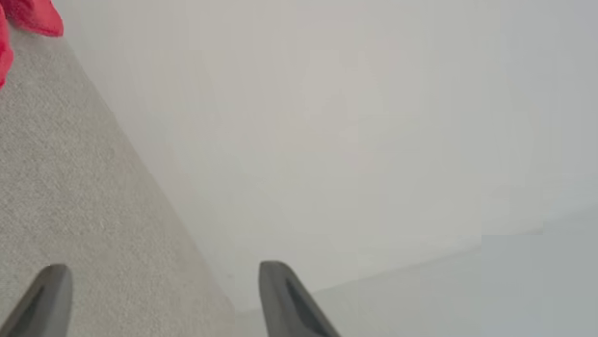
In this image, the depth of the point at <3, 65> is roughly 20.9 centimeters.
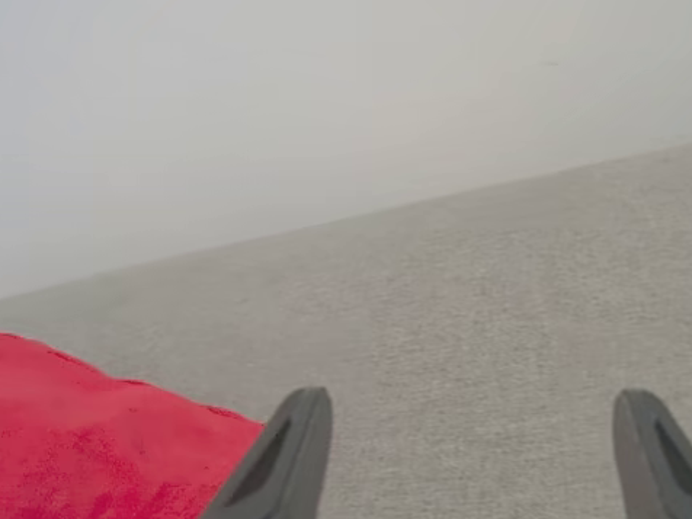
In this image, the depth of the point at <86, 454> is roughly 25.4 centimeters.
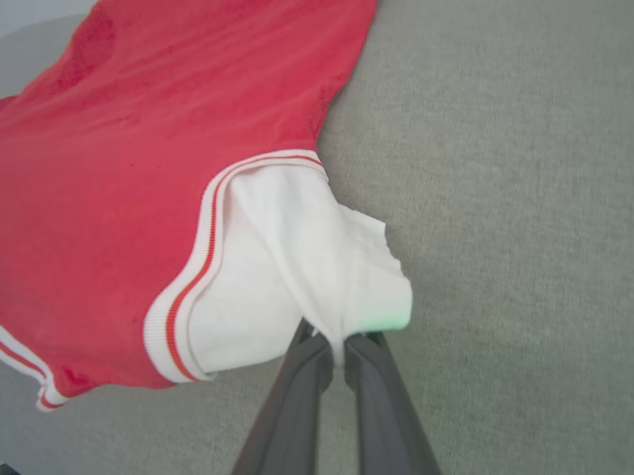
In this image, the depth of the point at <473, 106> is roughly 21.7 centimeters.
